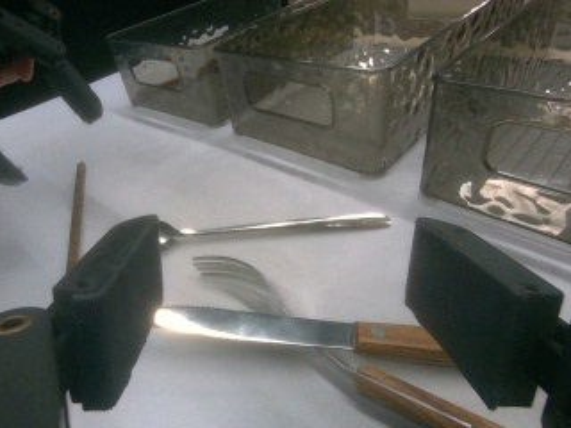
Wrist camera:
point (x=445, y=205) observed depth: 24.8cm
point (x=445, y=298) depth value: 9.0cm
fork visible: yes
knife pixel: (x=291, y=329)
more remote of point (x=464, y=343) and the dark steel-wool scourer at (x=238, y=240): no dark steel-wool scourer in this image
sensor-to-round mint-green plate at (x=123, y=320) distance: not in the image
